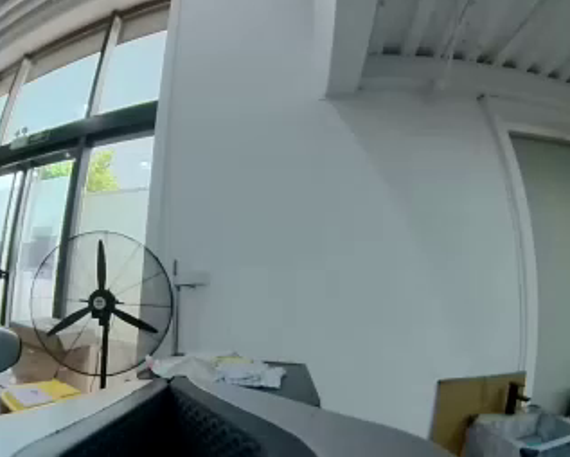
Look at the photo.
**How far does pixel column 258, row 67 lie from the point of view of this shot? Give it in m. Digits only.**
1.760

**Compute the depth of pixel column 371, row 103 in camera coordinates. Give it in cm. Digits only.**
172.4

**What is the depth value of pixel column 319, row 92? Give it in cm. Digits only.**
172.8

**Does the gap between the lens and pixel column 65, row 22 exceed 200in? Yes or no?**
No

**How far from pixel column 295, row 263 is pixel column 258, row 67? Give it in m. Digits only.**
1.321

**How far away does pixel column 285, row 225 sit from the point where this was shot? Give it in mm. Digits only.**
1536

